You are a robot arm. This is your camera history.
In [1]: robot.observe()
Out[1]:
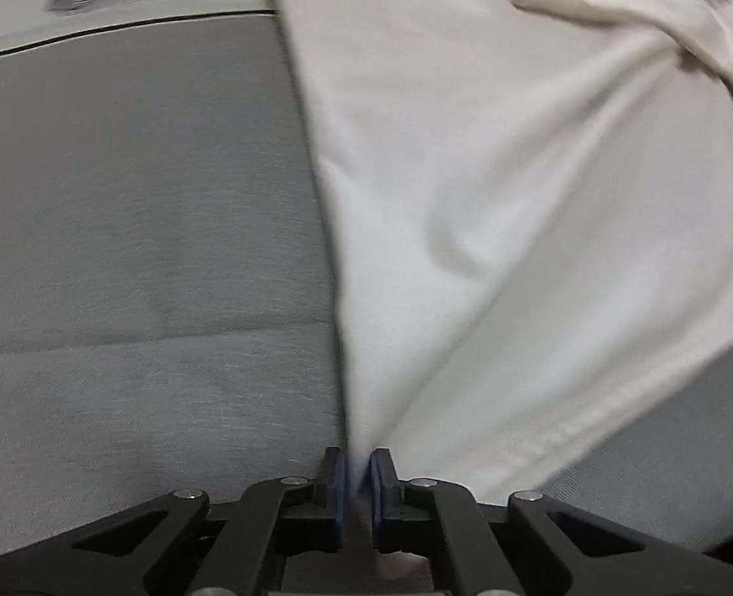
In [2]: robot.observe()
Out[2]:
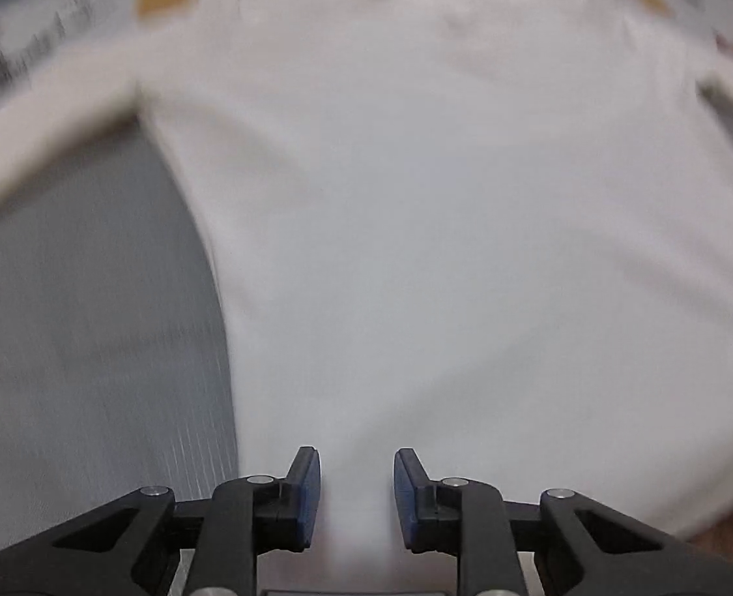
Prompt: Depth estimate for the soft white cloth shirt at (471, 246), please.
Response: Roughly 25.2 cm.

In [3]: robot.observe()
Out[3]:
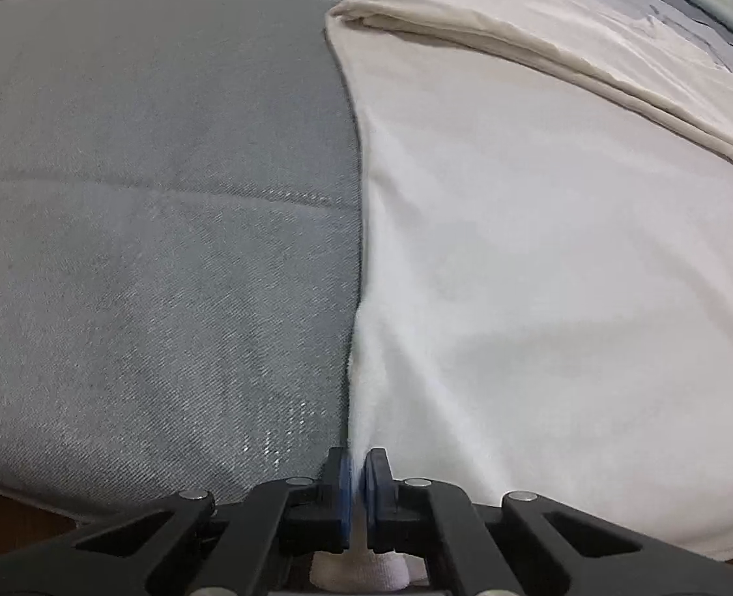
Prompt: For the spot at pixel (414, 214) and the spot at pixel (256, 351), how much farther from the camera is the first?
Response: The spot at pixel (414, 214) is 4.4 cm farther back.

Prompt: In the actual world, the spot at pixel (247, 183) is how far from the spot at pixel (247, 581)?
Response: My estimate is 18.7 cm.

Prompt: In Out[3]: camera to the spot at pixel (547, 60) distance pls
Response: About 30.5 cm.

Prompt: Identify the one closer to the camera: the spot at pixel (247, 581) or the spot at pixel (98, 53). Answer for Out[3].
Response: Going with the spot at pixel (247, 581).

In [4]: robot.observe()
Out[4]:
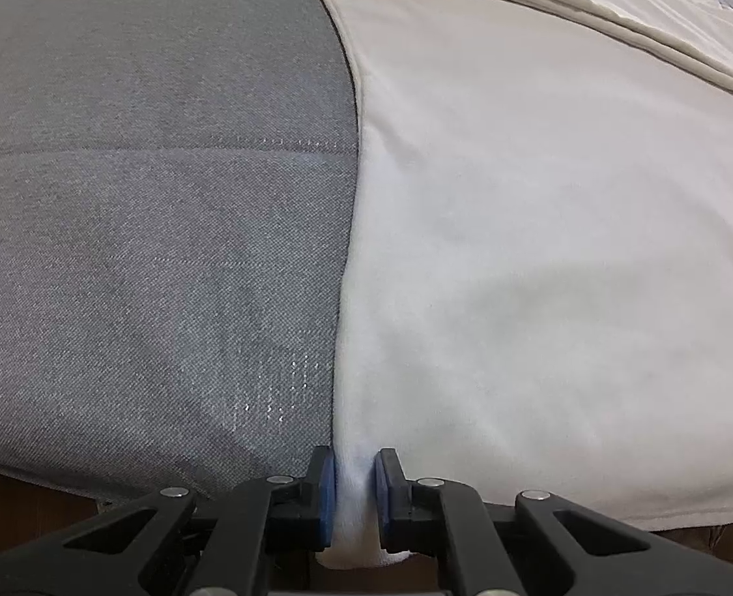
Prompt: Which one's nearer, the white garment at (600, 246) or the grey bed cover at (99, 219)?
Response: Pretty sure it's the grey bed cover.

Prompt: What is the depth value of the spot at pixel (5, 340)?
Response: Roughly 15.5 cm.

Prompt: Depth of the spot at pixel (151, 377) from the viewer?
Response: Approximately 15.9 cm.

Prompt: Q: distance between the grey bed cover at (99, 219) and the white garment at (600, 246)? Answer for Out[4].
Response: Looks like 22.0 cm.

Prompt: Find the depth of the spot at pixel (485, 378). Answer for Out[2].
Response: Roughly 21.8 cm.

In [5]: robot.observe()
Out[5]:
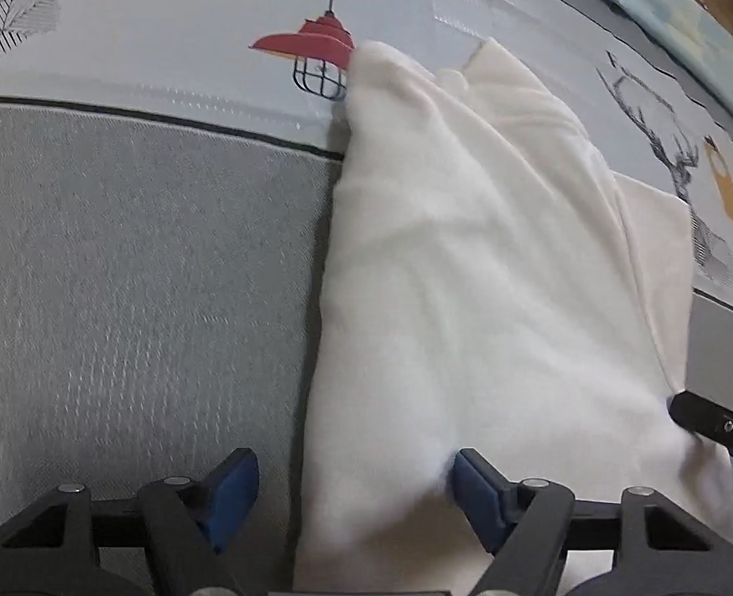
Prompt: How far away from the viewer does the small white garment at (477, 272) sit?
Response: Maybe 17.9 cm.

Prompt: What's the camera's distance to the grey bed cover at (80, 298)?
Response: Estimated at 15.6 cm.

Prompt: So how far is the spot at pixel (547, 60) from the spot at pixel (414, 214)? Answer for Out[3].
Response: Around 18.7 cm.

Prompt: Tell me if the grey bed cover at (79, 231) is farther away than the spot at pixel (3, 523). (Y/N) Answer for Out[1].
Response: Y

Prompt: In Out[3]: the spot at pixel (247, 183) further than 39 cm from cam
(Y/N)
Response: N

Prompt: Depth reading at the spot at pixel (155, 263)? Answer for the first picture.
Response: Estimated at 19.4 cm.

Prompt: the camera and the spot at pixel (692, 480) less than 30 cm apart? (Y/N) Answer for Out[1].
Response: Y

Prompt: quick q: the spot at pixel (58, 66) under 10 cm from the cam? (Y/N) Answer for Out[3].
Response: N

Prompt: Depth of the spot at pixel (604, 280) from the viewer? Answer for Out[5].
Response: About 21.4 cm from the camera.

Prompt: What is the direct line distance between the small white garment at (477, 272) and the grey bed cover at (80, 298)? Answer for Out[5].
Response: Around 14.7 cm.

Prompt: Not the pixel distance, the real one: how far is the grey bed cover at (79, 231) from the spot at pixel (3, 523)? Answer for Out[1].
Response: The distance is about 13.3 cm.

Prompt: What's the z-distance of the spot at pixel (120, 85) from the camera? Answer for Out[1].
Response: Around 22.3 cm.

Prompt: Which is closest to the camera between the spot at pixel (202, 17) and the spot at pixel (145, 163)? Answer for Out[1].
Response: The spot at pixel (145, 163).

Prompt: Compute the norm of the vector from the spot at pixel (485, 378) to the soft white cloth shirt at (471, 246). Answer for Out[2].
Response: Around 7.3 cm, point to point.

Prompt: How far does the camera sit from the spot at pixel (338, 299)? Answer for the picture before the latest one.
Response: The spot at pixel (338, 299) sits about 18.1 cm away.

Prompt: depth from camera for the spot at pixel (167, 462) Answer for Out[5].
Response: Estimated at 15.2 cm.

